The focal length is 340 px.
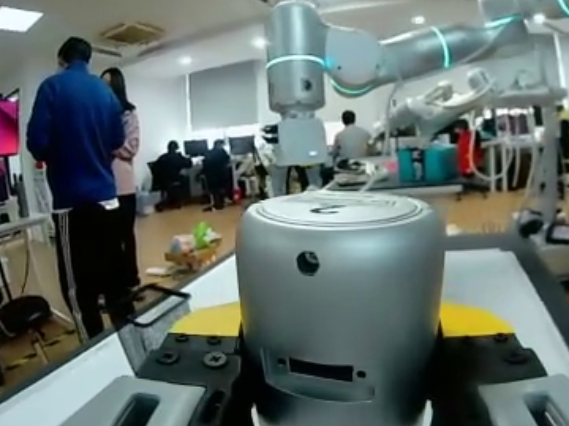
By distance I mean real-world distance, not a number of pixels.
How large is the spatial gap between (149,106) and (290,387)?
20.113 feet

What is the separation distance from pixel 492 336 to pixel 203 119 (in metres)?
5.897

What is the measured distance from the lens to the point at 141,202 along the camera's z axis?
5313 millimetres

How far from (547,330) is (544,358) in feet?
0.193

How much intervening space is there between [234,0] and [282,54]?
3.451m

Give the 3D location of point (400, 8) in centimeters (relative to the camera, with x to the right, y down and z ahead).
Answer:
(133.9, -247.0, 331.5)

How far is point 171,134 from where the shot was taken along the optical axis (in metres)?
5.747

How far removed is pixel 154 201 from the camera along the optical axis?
5.524 metres

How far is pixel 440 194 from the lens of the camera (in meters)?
1.410

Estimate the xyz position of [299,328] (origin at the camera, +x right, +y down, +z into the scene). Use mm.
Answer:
(3, 26, 72)

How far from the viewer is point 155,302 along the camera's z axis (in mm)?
361

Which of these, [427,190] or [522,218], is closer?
[427,190]

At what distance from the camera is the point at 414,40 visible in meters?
0.556

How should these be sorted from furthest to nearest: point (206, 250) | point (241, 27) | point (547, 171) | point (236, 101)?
point (236, 101)
point (241, 27)
point (206, 250)
point (547, 171)

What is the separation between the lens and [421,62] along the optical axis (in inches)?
22.18

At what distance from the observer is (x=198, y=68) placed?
540.5 centimetres

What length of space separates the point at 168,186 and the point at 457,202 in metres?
4.637

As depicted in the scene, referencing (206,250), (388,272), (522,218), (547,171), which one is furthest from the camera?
(206,250)

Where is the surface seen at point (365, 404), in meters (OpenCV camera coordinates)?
(0.017, 0.047, 0.070)

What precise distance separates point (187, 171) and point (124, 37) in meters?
2.603

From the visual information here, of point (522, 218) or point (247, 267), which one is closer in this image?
point (247, 267)

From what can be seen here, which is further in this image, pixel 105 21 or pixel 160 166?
pixel 160 166

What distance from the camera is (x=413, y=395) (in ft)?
0.240
